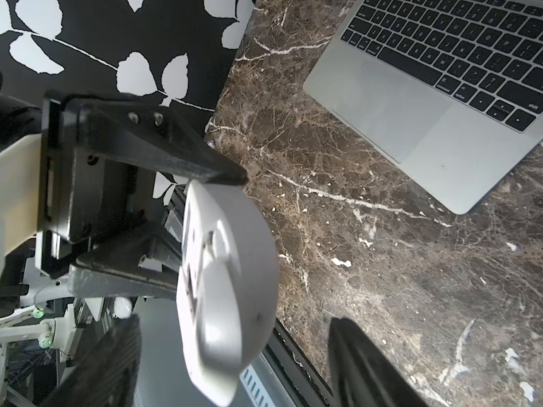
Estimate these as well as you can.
Query: Tell me how much farther the gripper must advance to line up with the laptop. Report lengths in centimeters. Return JSON.
Result: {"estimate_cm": 29.4}
Query: For alignment with the laptop, how should the TCP move sideways and vertically in the tool frame, in centimeters? Return JSON. Positive means right and down.
Result: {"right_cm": 29.3, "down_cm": -8.6}
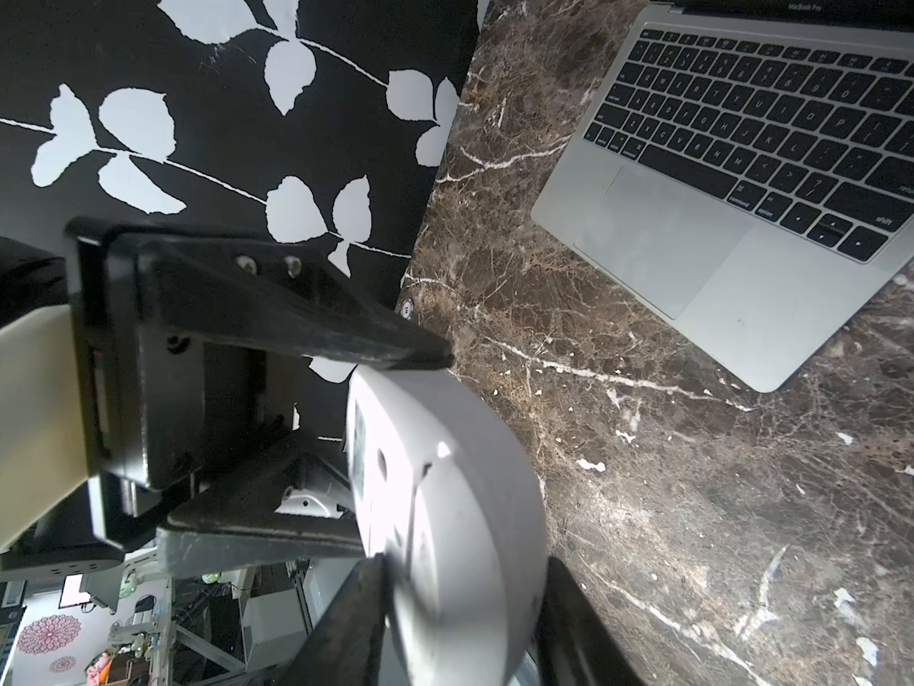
Query: Tell me how much farther the gripper must advance to line up with the laptop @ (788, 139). Report lengths in centimeters. Return JSON.
Result: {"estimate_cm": 25.1}
Query: For alignment with the laptop, how should the TCP move sideways and vertically in the tool frame, in centimeters? Return JSON. Positive means right and down.
Result: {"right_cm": 23.8, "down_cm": -9.3}
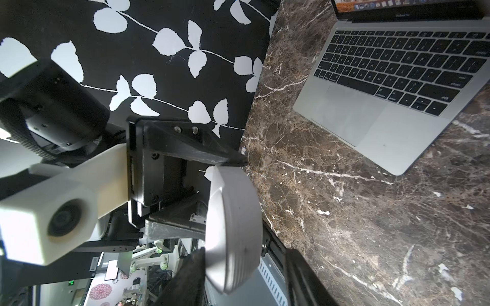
Query: Tell me how much farther the gripper must advance to line up with the laptop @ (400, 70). Report lengths in centimeters. Return JSON.
Result: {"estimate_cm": 26.1}
Query: For alignment with the laptop, how should the TCP move sideways and vertically in the tool frame, in centimeters? Return JSON. Positive means right and down.
Result: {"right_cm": 26.6, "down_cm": -8.1}
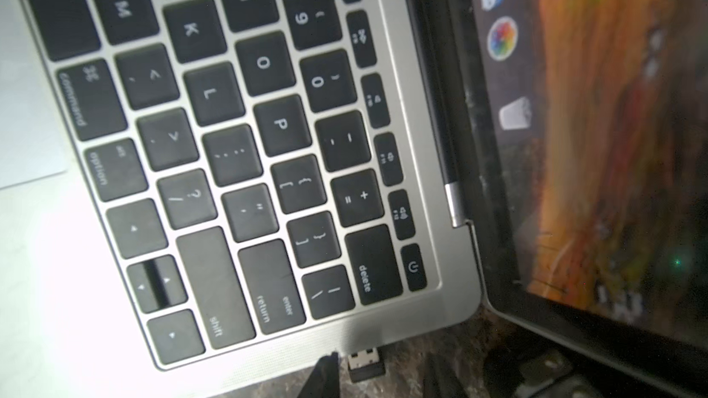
Query: Tell me how much farther the gripper must advance to line up with the laptop @ (263, 129). Report lengths in centimeters. Return JSON.
Result: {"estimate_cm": 3.4}
Query: For alignment with the laptop @ (263, 129), how should the TCP move sideways and vertically in the tool frame, in centimeters? Return JSON. Count right and down as positive.
Result: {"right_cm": -3.9, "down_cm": -6.6}
